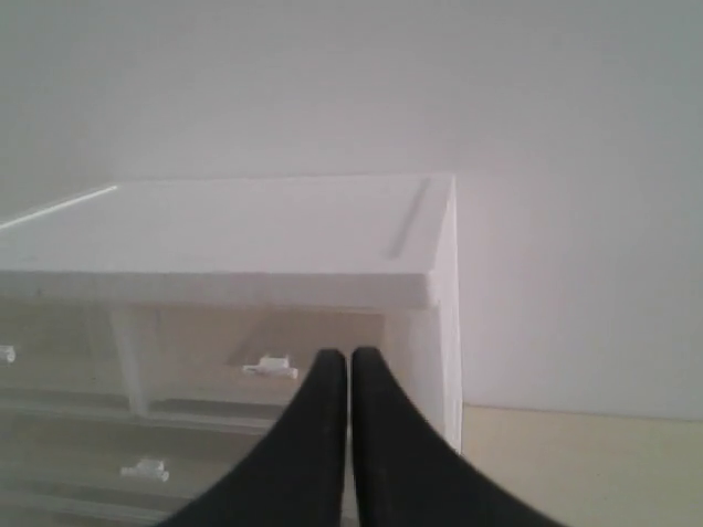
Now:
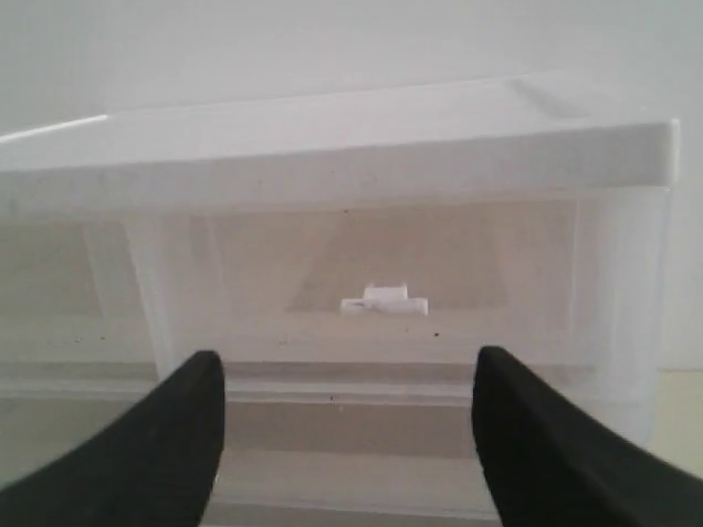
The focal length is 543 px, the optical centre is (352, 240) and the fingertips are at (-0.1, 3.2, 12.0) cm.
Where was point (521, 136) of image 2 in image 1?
[347, 275]
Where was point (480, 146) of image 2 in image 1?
[324, 279]
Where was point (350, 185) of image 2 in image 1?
[247, 296]
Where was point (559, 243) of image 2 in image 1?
[380, 337]
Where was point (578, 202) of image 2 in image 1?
[385, 314]
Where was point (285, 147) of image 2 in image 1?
[212, 266]
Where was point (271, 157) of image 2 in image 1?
[200, 275]
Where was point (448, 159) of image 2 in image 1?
[306, 285]
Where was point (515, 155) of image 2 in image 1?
[344, 286]
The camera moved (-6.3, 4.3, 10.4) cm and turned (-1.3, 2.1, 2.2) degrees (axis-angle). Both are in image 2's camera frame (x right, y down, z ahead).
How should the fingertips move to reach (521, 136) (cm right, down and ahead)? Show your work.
Same point in image 1: (347, 275)
Lens distortion: small
Corrected for the turn = (347, 275) rotated by (1.3, -2.1, -2.2) degrees = (328, 263)
Disparity in x = 328 − 521 = -193 px
Pixels from centre = 328 − 352 = -24 px
Depth = (focal length × move right − pixels from centre × move ahead) ÷ disparity = (543 × (-6.3) − (-24) × 10.4) ÷ (-193) = (-3420.9 − (-249.6)) ÷ (-193) = -3171.3 ÷ (-193) = 16.4 cm
Right of the camera = (x − centre x) × depth ÷ focal length = (521 − 352) × 16.4 ÷ 543 = 5.1 cm
Down from the camera = (y − centre y) × depth ÷ focal length = (136 − 240) × 16.4 ÷ 543 = -3.1 cm
Offset = (right, down, depth) − fingertips = (5.1, -3.1, 16.4) − (-0.1, 3.2, 12.0) = (5.2, -6.3, 4.4) cm
Would the fingertips close on that exact spot? no
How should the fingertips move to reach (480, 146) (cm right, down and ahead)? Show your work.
Same point in image 1: (324, 279)
Lens distortion: small
Corrected for the turn = (324, 279) rotated by (1.3, -2.1, -2.2) degrees = (305, 268)
Disparity in x = 305 − 480 = -175 px
Pixels from centre = 305 − 352 = -47 px
Depth = (focal length × move right − pixels from centre × move ahead) ÷ disparity = (543 × (-6.3) − (-47) × 10.4) ÷ (-175) = (-3420.9 − (-488.8)) ÷ (-175) = -2932.1 ÷ (-175) = 16.8 cm
Right of the camera = (x − centre x) × depth ÷ focal length = (480 − 352) × 16.8 ÷ 543 = 4.0 cm
Down from the camera = (y − centre y) × depth ÷ focal length = (146 − 240) × 16.8 ÷ 543 = -2.9 cm
Offset = (right, down, depth) − fingertips = (4.0, -2.9, 16.8) − (-0.1, 3.2, 12.0) = (4.1, -6.1, 4.8) cm
Would the fingertips close on that exact spot? no
